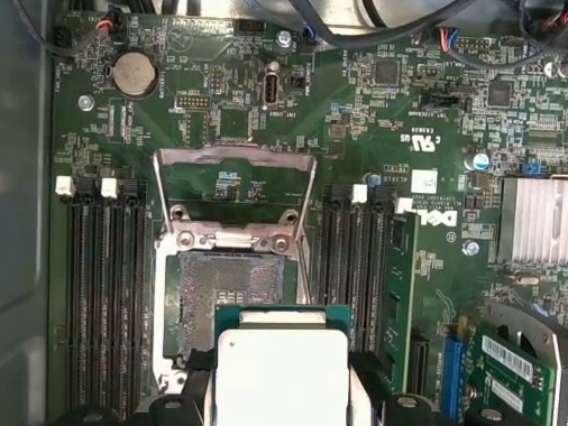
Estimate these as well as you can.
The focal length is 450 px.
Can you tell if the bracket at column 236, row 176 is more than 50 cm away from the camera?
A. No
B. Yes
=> A
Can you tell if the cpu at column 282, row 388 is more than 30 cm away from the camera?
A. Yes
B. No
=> B
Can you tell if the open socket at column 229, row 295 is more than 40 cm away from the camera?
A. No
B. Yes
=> A
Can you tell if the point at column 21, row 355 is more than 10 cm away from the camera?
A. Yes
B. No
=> A
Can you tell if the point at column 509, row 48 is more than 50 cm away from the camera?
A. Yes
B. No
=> B
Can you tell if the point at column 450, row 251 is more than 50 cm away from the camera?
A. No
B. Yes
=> A
